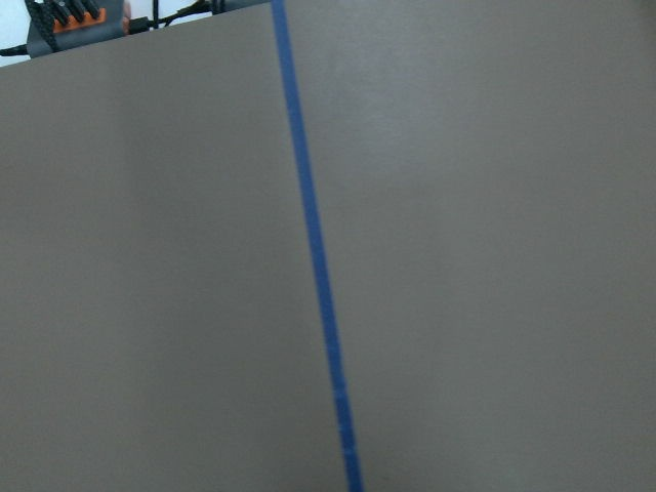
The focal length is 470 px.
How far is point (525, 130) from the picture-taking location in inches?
12.89

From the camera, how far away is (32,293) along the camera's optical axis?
0.340 m

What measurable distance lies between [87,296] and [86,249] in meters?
0.034

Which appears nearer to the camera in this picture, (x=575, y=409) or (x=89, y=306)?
(x=575, y=409)

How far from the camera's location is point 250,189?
1.105 feet

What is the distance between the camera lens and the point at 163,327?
13.02 inches

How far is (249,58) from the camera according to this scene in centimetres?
34.6

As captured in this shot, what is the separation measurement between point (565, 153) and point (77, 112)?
13.83 inches

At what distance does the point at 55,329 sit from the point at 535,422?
1.098 feet

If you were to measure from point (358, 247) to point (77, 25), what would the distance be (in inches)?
11.25

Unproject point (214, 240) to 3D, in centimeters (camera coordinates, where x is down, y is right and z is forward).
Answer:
(-0.3, -8.1, 33.5)

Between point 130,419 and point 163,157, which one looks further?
point 163,157

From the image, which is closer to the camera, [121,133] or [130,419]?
[130,419]

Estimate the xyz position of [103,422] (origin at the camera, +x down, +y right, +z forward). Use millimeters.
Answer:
(122, -155, 324)

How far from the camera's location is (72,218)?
34.4cm

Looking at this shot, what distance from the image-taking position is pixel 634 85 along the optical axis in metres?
0.325

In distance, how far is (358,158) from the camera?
1.095ft

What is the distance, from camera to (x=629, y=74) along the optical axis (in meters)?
0.326

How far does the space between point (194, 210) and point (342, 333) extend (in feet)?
0.447

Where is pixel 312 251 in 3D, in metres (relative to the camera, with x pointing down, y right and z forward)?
(0.005, -0.012, 0.330)

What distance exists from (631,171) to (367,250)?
0.186 m
